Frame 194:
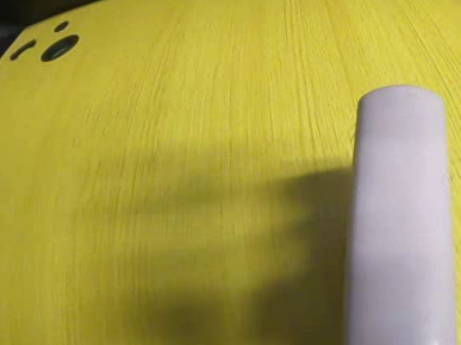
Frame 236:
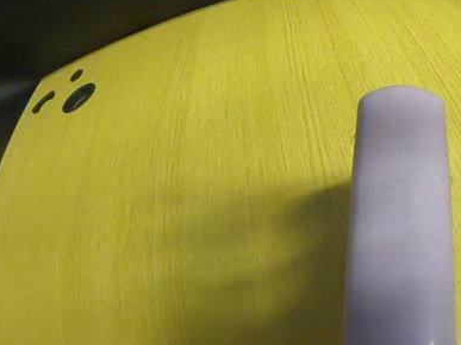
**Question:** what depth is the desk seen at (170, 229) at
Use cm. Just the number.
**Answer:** 29.4

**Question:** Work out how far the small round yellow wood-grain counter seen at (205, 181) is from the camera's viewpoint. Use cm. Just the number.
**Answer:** 30.7

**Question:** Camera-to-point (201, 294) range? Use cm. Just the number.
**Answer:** 25.3

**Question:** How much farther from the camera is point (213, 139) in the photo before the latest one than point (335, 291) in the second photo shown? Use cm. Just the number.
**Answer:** 6.4

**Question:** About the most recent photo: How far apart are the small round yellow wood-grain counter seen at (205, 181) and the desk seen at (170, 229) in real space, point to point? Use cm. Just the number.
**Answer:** 5.1

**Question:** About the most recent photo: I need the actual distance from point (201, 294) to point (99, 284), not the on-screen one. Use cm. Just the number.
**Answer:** 9.7

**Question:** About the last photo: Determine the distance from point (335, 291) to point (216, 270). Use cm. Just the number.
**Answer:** 8.6

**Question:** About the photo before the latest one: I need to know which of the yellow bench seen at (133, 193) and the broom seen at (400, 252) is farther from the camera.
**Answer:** yellow bench

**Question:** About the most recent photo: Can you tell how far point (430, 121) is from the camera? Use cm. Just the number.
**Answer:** 12.8

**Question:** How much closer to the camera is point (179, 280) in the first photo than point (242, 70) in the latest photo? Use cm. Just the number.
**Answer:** 14.8

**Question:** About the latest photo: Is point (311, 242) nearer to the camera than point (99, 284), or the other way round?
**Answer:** point (311, 242)

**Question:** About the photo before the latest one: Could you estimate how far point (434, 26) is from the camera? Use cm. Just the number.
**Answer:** 33.1

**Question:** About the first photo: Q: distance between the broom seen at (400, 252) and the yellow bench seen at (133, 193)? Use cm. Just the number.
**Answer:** 20.6

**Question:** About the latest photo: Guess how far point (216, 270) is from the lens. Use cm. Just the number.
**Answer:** 26.0

